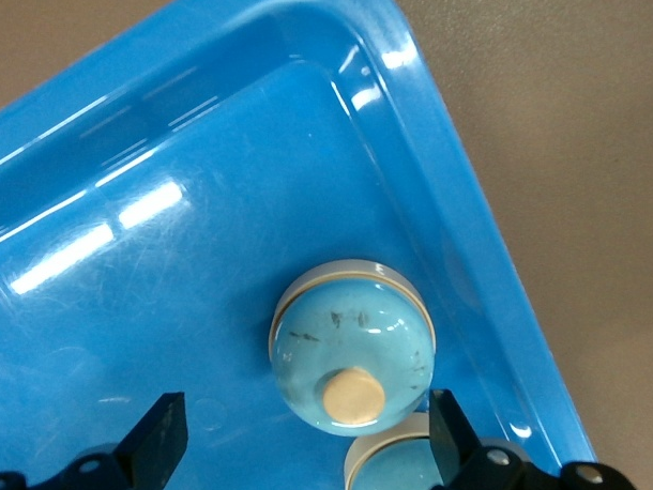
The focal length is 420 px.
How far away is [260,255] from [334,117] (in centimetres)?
5.9

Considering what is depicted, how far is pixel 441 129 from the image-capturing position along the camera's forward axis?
4.76 inches

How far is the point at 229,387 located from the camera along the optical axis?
180 mm

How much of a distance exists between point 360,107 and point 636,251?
12.4 cm

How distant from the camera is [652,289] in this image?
164 mm

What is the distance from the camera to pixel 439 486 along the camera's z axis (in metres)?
0.087

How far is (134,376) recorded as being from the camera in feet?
0.588

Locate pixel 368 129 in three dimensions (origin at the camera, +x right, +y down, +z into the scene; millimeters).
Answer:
(15, -41, 147)

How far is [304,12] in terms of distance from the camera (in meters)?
0.114

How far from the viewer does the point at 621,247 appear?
160 millimetres

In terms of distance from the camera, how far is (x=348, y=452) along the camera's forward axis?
0.608 ft

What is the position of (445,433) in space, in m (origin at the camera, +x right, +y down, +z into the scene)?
(0.036, 0.058, 0.125)

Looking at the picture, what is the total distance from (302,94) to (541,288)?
121 millimetres

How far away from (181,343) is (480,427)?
135 millimetres

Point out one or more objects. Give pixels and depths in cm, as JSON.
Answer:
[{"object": "blue bell", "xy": [351, 353], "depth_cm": 13.3}, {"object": "glossy blue plastic tray", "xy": [460, 235], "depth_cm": 12.9}]

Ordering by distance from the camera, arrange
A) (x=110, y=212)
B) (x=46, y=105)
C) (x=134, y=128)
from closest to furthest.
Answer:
(x=46, y=105)
(x=134, y=128)
(x=110, y=212)

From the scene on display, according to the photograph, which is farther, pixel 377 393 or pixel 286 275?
pixel 286 275

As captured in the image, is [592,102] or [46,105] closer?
[46,105]
